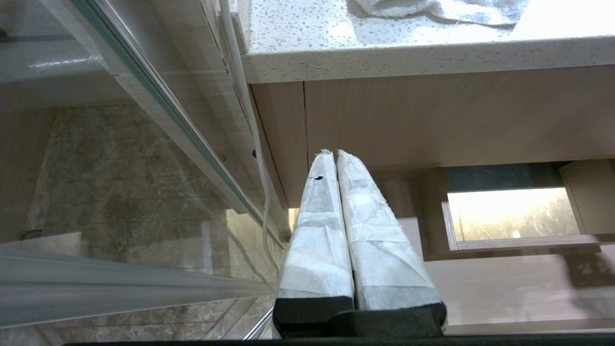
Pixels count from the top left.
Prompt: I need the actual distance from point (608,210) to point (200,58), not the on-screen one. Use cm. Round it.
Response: Close to 92 cm.

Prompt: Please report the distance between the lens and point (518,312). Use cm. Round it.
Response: Close to 71 cm.

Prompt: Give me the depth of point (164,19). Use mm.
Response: Its depth is about 192 mm.

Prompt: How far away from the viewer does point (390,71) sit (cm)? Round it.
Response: Point (390,71) sits about 29 cm away.

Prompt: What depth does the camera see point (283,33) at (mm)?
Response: That's 262 mm.

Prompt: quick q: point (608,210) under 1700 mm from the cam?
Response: Yep.

